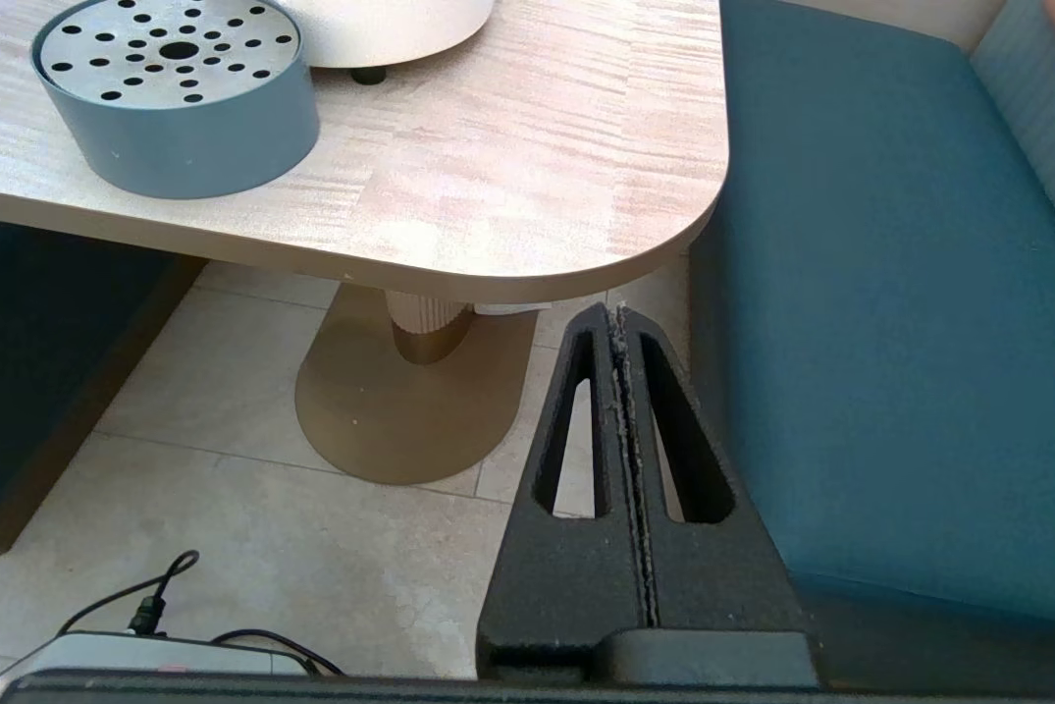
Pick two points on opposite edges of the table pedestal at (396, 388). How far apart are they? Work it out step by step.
Real span ≈ 38.6 cm
Edges: (298, 374), (517, 406)
Apparent span = √((517 - 298)² + (406 - 374)²) = 221 px
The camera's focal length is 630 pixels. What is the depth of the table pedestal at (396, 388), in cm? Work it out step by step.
Distance from the camera = focal length × real span / apparent span = 630 × 38.6 / 221 = 110.0 cm
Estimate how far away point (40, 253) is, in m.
0.78
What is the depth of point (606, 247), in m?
0.33
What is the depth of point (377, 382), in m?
1.10
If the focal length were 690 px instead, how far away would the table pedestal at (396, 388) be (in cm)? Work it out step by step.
Distance from the camera = focal length × real span / apparent span = 690 × 38.6 / 221 = 120.5 cm
